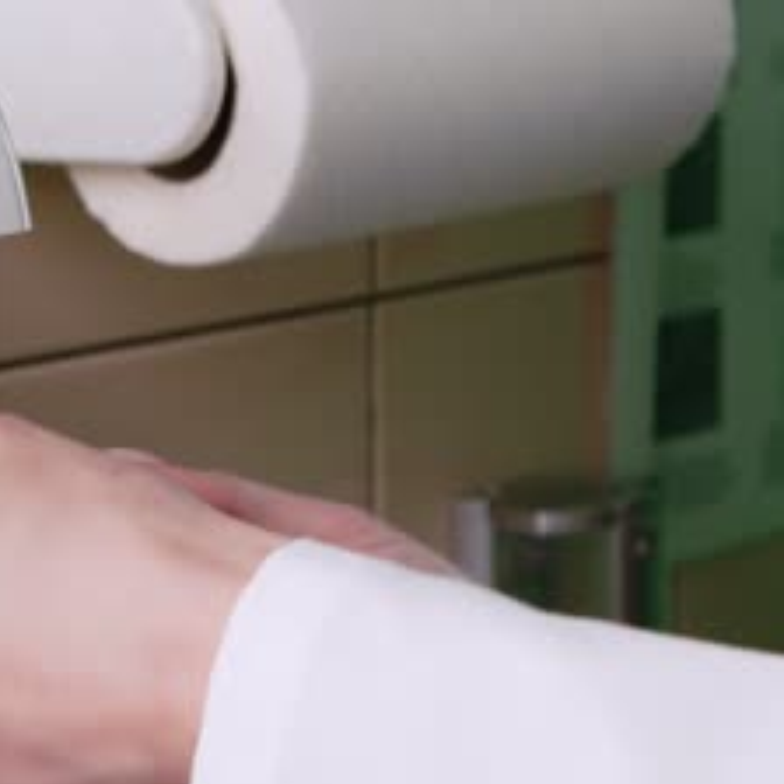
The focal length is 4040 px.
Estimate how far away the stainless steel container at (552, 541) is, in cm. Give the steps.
Edge pixels: (452, 549), (653, 549)
Real span ≈ 7.1 cm
Span in the image = 653 − 452 = 201 px
Distance from the camera = focal length × real span ÷ span in the image = 4040 × 7.1 ÷ 201 = 142.7 cm
